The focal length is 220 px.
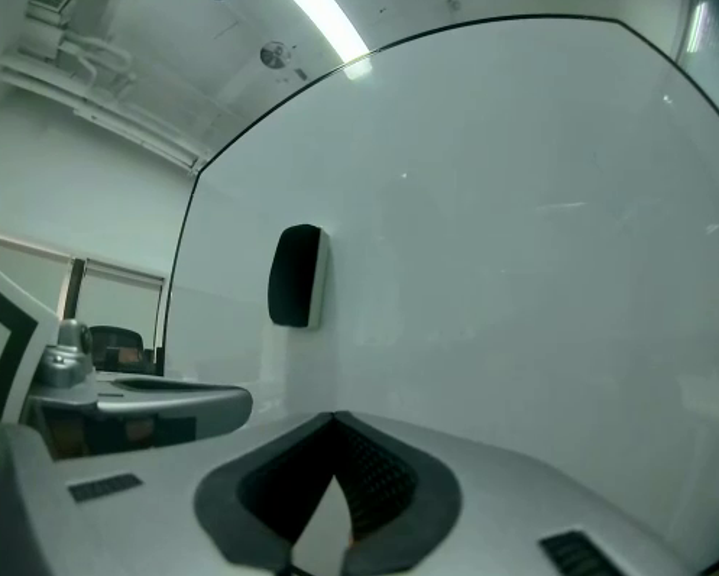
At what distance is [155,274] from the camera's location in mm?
1443

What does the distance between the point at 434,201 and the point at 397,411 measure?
0.19 m

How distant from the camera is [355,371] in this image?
0.20m

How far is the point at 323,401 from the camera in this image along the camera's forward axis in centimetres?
20.0

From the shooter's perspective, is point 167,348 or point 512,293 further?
point 167,348

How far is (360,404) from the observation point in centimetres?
18.4

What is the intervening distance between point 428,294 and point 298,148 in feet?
1.04

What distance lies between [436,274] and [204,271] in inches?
16.31

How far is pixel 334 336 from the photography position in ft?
0.70

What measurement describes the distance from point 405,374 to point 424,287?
76 millimetres

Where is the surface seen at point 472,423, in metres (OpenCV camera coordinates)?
(0.090, 0.102, 0.144)

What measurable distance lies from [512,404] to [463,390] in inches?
1.56

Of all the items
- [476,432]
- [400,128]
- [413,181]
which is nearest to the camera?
[476,432]

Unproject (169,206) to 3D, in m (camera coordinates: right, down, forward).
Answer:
(-1.823, -0.852, 1.622)

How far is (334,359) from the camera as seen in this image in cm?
20.6

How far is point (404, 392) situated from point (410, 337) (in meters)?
0.05

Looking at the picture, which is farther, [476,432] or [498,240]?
[498,240]

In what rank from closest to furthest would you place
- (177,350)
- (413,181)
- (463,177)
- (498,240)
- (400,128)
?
1. (498,240)
2. (463,177)
3. (413,181)
4. (400,128)
5. (177,350)

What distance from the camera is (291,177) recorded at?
0.31 meters

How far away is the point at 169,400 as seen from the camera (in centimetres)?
7.6

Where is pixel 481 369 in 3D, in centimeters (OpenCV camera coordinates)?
(9.5, 6.1, 15.4)

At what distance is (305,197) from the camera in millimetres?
282

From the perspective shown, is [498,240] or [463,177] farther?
[463,177]
